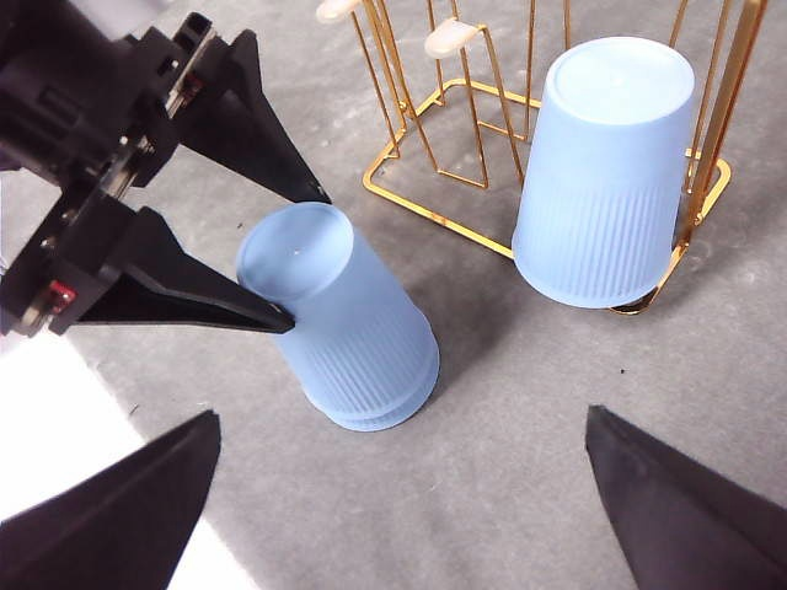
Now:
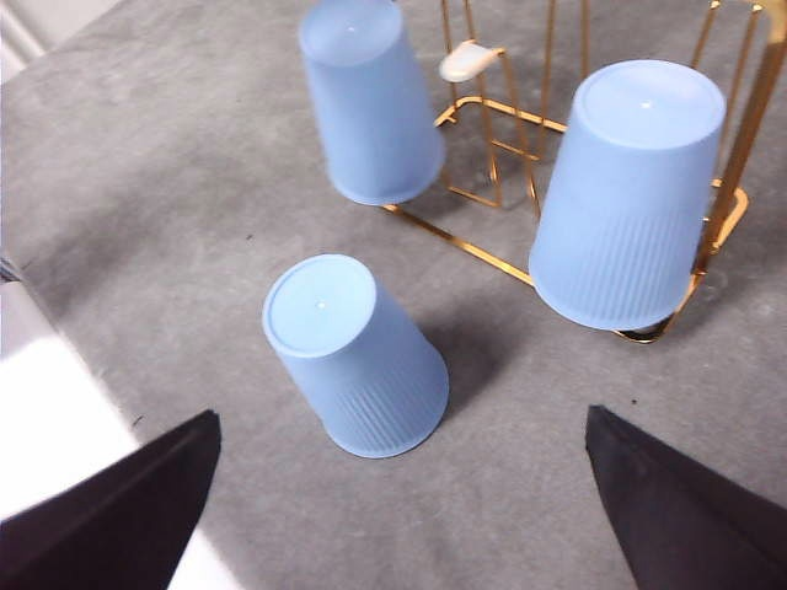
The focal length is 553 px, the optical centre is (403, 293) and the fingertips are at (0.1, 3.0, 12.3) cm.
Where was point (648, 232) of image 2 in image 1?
[625, 208]
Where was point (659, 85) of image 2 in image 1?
[632, 61]
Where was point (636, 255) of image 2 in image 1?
[614, 231]
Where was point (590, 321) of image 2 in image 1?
[575, 299]
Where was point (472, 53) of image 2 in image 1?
[454, 29]
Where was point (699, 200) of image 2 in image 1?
[672, 174]
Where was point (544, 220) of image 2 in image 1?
[524, 199]
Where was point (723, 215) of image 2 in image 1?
[705, 187]
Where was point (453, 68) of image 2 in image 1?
[435, 44]
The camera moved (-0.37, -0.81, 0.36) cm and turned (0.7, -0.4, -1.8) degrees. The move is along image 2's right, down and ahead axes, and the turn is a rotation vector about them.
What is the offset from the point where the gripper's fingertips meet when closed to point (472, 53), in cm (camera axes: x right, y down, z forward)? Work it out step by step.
Same point in image 1: (454, 29)
Lens distortion: small
Corrected for the turn = (454, 29) rotated by (-0.7, 0.4, 1.8) degrees = (466, 39)
Parallax in y = 39 - 53 = -14 px
Pixels from centre = 39 - 293 = -254 px
Depth = (focal length * move down - pixels from centre * move ahead) / parallax = (553 * (-0.81) - (-254) * 0.36) / (-14) = (-447.93 - (-91.44)) / (-14) = -356.49 / (-14) = 25.5 cm
Right of the camera = (x - centre x) * depth / focal length = (472 - 403) * 25.5 / 553 = 3.2 cm
Down from the camera = (y - centre y) * depth / focal length = (53 - 293) * 25.5 / 553 = -11.1 cm
Offset = (right, down, depth) - fingertips = (3.2, -11.1, 25.5) - (0.1, 3.0, 12.3) = (3.1, -14.1, 13.2) cm
Between the fingers? no
